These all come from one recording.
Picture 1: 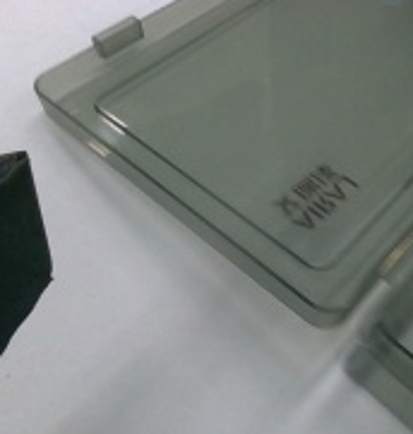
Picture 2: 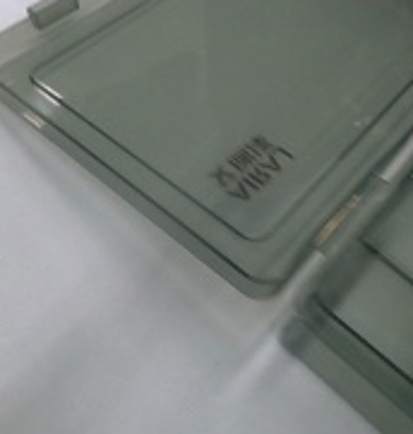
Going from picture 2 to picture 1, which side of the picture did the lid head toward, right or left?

right

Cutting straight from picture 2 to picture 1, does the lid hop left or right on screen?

right

